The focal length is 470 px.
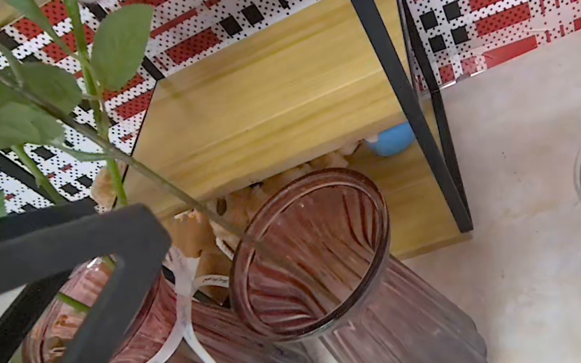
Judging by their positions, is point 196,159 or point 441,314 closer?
point 441,314

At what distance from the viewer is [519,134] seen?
47.5cm

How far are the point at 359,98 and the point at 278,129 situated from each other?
0.074 meters

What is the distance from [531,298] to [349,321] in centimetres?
23.8

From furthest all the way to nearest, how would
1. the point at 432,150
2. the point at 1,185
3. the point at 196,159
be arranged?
the point at 1,185
the point at 196,159
the point at 432,150

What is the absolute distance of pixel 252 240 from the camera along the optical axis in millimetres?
283

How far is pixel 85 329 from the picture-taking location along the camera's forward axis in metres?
0.140

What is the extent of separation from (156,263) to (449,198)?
0.993 feet

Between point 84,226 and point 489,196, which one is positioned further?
point 489,196

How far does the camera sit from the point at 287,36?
48.4 cm

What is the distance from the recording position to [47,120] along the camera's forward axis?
0.245 meters

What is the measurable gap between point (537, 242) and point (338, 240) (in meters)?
0.222

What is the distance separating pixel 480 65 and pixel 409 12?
0.127m

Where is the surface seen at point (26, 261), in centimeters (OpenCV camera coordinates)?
(-6.2, 1.8, 13.1)

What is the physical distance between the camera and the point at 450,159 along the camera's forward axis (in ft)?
1.610

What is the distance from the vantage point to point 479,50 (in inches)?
22.74

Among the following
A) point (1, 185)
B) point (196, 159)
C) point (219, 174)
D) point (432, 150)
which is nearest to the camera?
point (432, 150)

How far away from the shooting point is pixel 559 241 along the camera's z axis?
38.4cm

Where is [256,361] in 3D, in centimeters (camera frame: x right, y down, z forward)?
(-2.2, 13.5, 38.9)

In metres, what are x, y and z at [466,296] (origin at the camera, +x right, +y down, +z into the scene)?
(0.164, 0.099, 0.406)

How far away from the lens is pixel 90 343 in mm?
138

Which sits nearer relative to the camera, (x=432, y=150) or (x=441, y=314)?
(x=441, y=314)

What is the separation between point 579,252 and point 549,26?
304 mm
